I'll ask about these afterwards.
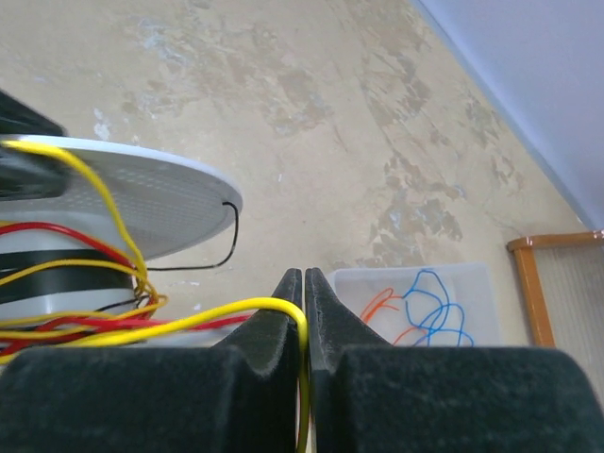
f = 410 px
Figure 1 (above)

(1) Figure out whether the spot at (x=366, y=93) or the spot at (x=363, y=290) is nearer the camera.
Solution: the spot at (x=363, y=290)
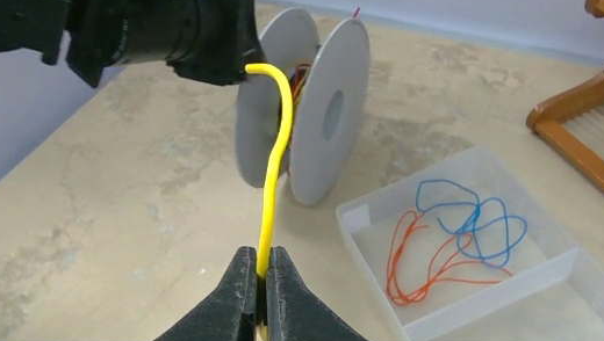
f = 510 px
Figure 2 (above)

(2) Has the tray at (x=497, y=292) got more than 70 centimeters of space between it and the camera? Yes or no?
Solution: no
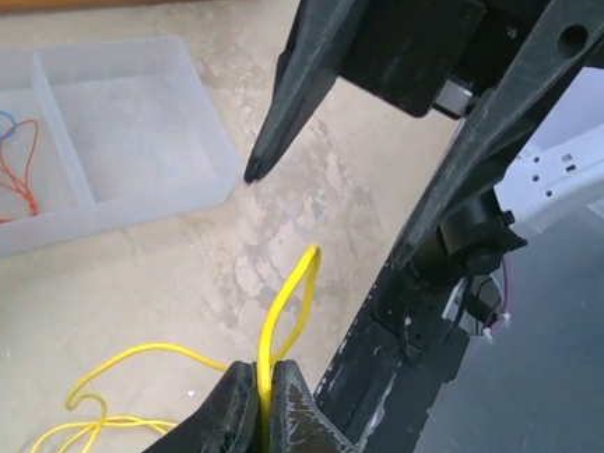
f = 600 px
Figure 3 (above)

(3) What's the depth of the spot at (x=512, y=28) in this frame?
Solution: ~20.9 centimeters
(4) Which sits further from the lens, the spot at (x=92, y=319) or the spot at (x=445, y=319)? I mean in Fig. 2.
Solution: the spot at (x=92, y=319)
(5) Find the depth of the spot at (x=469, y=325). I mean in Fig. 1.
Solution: ~43.6 centimeters
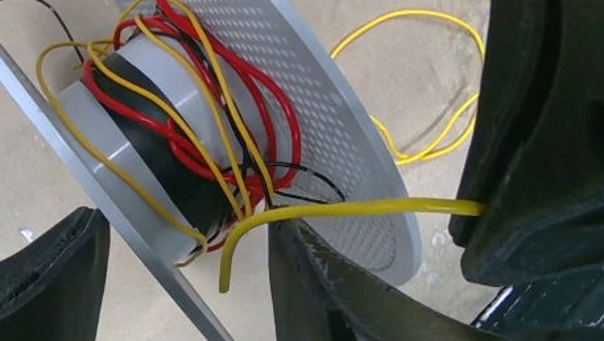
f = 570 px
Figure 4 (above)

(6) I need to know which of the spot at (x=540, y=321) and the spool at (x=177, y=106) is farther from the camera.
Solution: the spot at (x=540, y=321)
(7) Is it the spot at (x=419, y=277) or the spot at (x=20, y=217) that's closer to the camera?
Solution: the spot at (x=20, y=217)
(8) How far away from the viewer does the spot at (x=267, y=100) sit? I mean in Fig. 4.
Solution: ~18.4 centimeters
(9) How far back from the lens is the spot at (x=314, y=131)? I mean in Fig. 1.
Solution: ~46.5 centimeters
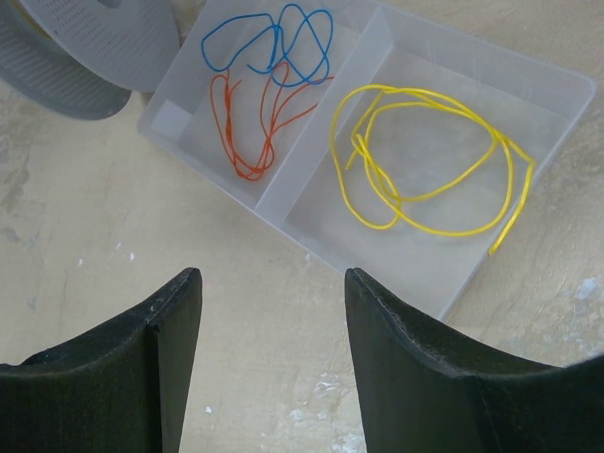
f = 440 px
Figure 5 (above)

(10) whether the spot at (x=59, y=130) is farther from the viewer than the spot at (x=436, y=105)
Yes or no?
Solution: yes
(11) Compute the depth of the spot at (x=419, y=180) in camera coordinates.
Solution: ~33.0 centimeters
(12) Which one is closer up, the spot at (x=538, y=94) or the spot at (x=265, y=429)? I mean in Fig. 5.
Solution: the spot at (x=538, y=94)
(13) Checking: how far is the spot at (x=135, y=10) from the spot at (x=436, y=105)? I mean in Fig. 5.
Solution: ~26.6 centimeters
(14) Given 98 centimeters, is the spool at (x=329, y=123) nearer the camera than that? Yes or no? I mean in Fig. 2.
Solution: yes
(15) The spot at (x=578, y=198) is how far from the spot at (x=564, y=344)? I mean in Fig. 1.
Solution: ~20.7 centimeters
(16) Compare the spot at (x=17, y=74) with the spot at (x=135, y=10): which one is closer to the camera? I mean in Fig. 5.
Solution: the spot at (x=17, y=74)
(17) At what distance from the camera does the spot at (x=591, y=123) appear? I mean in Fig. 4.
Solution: ~6.8 centimeters
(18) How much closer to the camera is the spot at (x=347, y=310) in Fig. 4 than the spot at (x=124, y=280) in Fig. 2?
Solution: 49.7 centimeters
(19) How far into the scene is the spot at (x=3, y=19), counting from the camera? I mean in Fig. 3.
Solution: ~62.9 centimeters
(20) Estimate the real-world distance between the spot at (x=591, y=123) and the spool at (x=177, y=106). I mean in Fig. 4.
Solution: ~13.6 centimeters
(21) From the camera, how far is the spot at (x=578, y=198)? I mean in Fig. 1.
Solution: ~55.9 centimeters
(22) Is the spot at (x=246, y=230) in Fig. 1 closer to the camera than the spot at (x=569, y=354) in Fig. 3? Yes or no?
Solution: yes
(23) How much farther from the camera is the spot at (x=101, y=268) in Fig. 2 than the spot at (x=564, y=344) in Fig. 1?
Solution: 11.7 centimeters
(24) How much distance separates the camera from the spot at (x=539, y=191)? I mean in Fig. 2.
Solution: ~55.4 centimeters
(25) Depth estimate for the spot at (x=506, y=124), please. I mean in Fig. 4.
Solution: ~9.2 centimeters
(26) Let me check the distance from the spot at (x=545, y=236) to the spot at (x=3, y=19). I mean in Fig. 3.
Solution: ~67.8 centimeters
